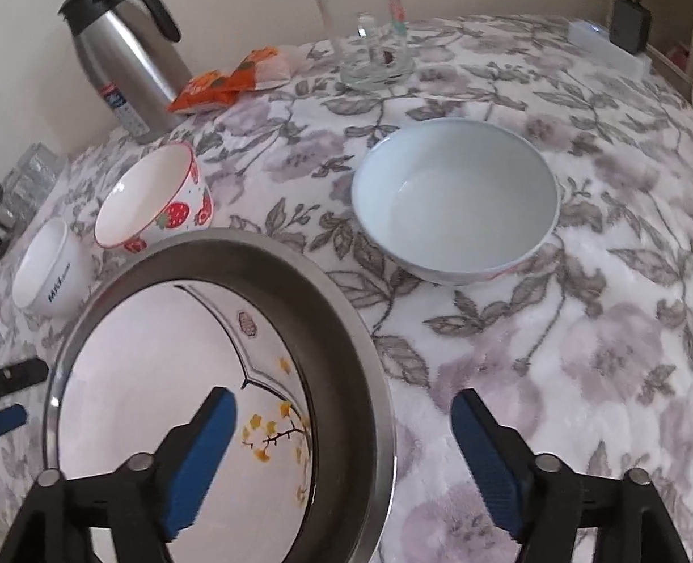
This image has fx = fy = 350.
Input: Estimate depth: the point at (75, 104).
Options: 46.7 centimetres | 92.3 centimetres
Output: 46.7 centimetres
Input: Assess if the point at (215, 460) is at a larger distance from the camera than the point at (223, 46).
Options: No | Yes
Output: No
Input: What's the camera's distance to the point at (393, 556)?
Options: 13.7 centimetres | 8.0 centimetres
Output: 13.7 centimetres
